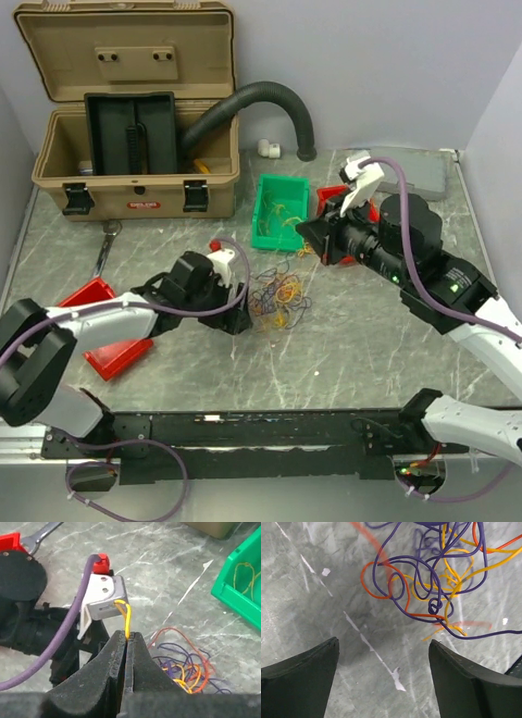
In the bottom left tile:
**Question:** How much further from the camera does pixel (0,524) appear to be than pixel (2,578)?
**Answer:** I'd say 402 mm.

**Question:** Checking: how far is pixel (126,557) from my camera right now?
**Answer:** Maybe 581 mm.

**Question:** which is nearer, pixel (249,679) or pixel (137,583)
**Answer:** Pixel (249,679) is closer.

**Question:** Is pixel (196,597) more distant from the camera than 1000 mm? True or false?
**Answer:** False.

**Question:** How far into the scene is pixel (52,533), counting from the camera?
**Answer:** It's 645 mm away.

